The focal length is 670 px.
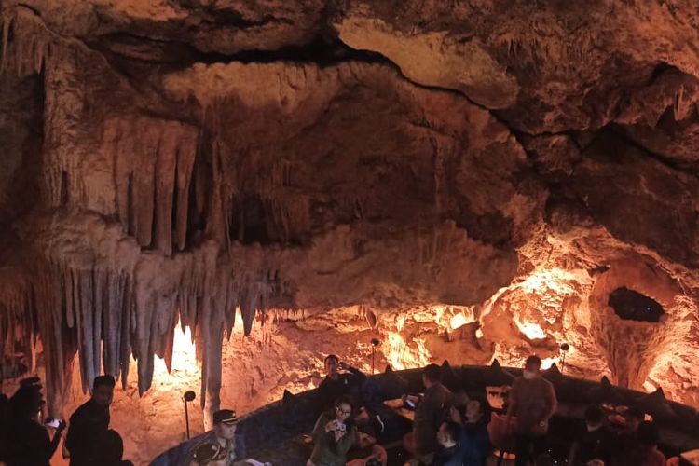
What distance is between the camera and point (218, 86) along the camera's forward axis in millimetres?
6723

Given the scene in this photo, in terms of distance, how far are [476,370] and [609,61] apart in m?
3.55

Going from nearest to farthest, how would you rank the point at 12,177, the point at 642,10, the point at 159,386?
the point at 642,10, the point at 12,177, the point at 159,386

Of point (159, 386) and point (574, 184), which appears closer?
point (574, 184)

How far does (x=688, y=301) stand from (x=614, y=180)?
6.41 feet

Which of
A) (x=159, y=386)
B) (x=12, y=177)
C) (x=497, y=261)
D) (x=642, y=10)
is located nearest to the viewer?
(x=642, y=10)

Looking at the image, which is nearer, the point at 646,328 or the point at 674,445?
the point at 674,445

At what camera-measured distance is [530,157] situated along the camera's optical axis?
7.99 m

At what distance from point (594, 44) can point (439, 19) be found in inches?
58.8

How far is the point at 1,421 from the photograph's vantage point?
17.5 ft

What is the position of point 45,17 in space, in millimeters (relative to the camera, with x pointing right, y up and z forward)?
(-2830, 2007, 6191)

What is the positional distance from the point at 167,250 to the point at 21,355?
1.95m

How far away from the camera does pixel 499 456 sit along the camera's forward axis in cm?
578

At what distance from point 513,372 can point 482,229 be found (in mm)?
1705

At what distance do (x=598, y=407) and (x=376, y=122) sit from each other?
3.88 metres

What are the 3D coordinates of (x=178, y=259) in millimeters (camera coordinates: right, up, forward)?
(-1702, -264, 6625)

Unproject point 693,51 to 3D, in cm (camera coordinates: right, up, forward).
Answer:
(284, 150, 550)

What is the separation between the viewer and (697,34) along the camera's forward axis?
5203 mm

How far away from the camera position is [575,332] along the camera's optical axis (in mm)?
10469

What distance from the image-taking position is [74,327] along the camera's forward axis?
6.36 meters

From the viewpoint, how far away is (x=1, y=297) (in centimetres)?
629

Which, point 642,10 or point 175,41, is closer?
point 642,10

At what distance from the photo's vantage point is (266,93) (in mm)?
6961
